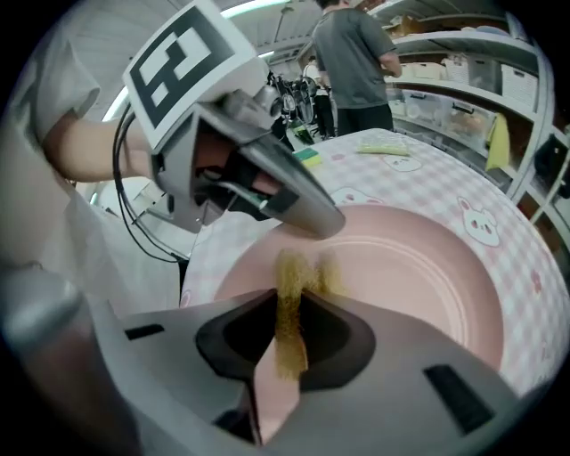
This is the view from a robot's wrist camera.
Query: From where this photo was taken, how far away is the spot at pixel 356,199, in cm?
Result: Approx. 18.9 centimeters.
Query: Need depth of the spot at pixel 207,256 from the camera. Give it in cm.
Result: Approx. 21.1 centimeters.
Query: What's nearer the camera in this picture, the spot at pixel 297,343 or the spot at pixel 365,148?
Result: The spot at pixel 297,343.
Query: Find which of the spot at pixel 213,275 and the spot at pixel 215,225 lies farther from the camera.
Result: The spot at pixel 215,225.
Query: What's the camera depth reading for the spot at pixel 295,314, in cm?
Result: Approx. 7.7 centimeters.
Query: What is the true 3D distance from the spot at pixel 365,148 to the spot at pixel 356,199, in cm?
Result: Approx. 17.5 centimeters.
